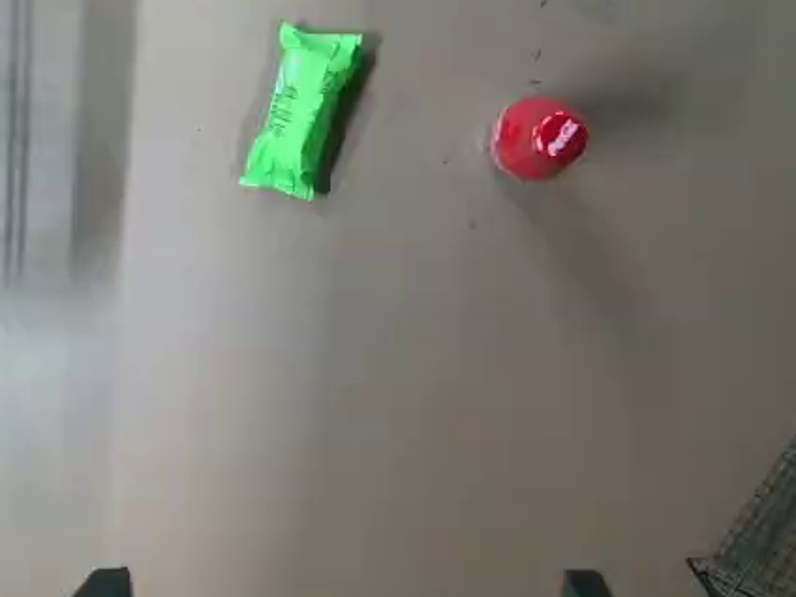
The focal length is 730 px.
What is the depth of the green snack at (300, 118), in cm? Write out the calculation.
True size ≈ 11.7 cm
Opposite edges: (281, 191), (322, 35)
Apparent size = √((322 − 281)² + (191 − 35)²) = 161 px
Distance from the camera = focal length × true size ÷ apparent size = 730 × 11.7 ÷ 161 = 53.0 cm
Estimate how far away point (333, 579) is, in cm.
64.2
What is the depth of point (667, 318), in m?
0.582
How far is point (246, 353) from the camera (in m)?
0.598
